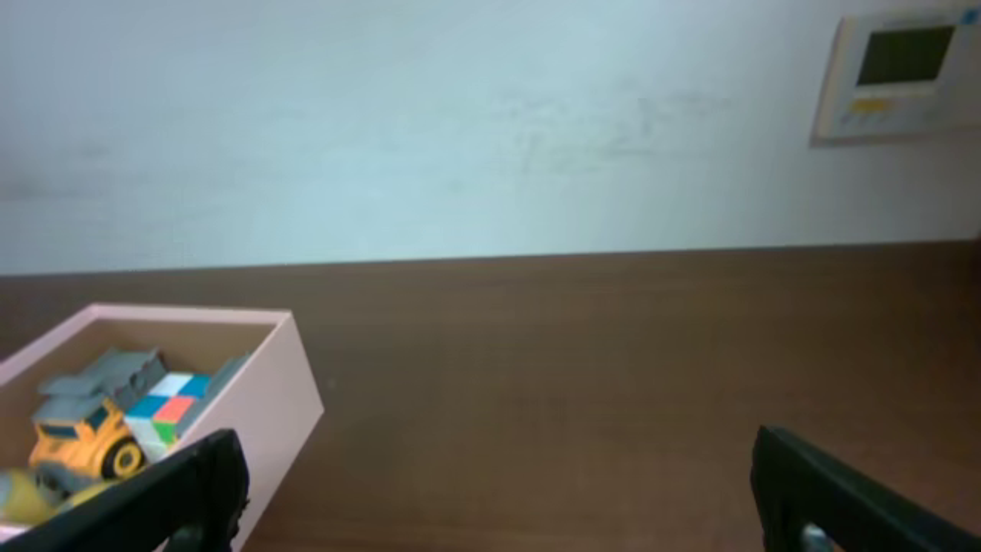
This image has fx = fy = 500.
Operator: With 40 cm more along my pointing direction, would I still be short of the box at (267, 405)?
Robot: no
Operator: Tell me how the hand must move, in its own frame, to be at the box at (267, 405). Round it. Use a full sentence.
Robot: You'd move 0.15 m to the left, 0.16 m down and 0.21 m forward.
